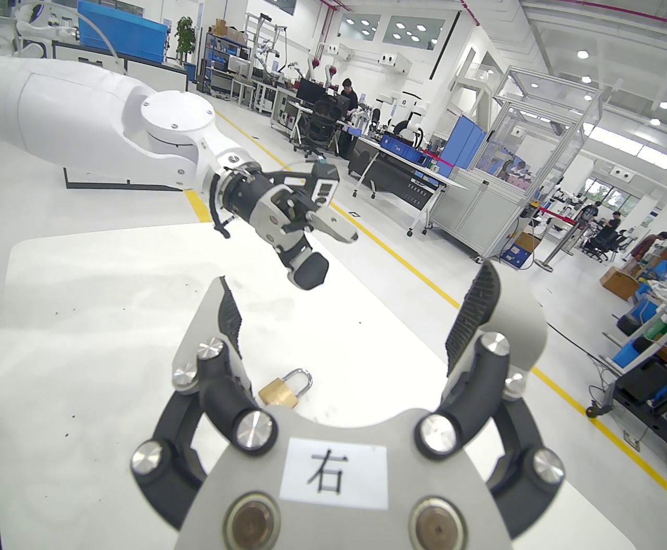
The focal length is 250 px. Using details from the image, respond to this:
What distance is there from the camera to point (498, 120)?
2886 millimetres

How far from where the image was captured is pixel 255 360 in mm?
368

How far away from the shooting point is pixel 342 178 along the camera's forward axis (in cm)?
427.7

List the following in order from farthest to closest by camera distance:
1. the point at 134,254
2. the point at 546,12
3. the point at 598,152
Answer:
the point at 598,152 > the point at 546,12 > the point at 134,254

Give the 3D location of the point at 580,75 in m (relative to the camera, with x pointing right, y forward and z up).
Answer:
(4.934, 4.465, 3.820)

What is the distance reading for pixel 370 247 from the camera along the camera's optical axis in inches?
99.96

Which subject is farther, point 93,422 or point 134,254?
point 134,254

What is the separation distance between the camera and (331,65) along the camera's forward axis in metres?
6.52

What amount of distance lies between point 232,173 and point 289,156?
4.44 m

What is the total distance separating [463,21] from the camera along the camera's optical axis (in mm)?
4810

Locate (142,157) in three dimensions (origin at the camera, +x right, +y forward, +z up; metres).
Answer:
(-0.214, 0.261, 0.119)

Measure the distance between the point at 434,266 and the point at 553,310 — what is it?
153.4cm

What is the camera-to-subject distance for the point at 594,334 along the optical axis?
8.424 ft

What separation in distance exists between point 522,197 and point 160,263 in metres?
3.44

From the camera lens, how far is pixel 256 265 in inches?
21.15

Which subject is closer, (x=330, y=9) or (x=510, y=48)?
(x=510, y=48)

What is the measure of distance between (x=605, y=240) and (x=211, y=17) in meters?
10.39

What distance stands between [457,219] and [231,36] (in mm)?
6135

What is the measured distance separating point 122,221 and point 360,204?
8.714 feet

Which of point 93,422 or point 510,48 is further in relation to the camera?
point 510,48

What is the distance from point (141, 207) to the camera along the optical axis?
6.198 feet

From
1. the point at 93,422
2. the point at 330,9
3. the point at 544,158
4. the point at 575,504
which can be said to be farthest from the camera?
the point at 330,9

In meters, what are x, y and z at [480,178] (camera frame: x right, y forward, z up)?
(1.804, 3.047, 1.075)
